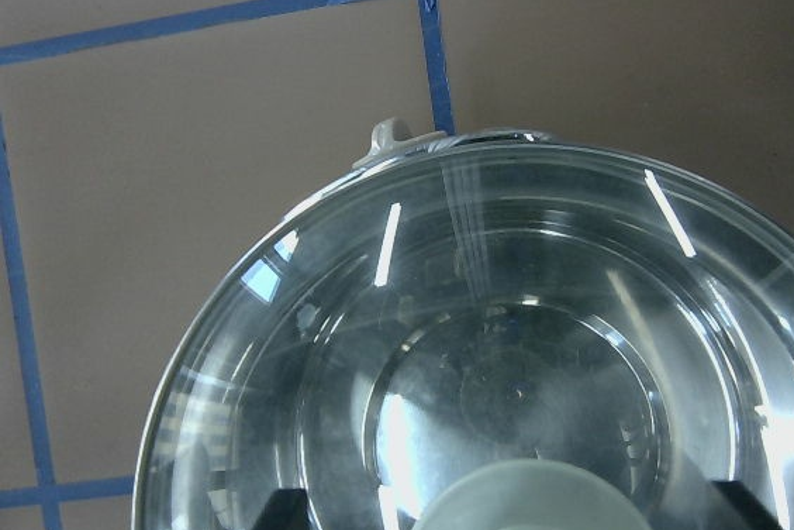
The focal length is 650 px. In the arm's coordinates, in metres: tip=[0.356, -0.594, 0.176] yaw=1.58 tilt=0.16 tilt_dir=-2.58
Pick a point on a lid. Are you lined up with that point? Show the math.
Lid: at (470, 306)
Spot straight below the gripper: (503, 497)
Error right in the image ≈ -0.016 m
Error up in the image ≈ 0.043 m
Image right, in the arm's axes = (cos(yaw), sin(yaw)) = (cos(1.58), sin(1.58)) = (-0.009, 1.000)
Image up, in the arm's axes = (-sin(yaw), cos(yaw)) = (-1.000, -0.009)
Move = error right · image right + error up · image up = -0.016 · (-0.009, 1.000) + 0.043 · (-1.000, -0.009) = (-0.043, -0.016) m
Target = tip + move = (0.356, -0.594) + (-0.043, -0.016) = (0.313, -0.610) m
Length of the move = √((-0.043)² + (-0.016)²) = 0.046 m
Lined up (within 0.02 m)? 0.046 ≥ 0.02, so no
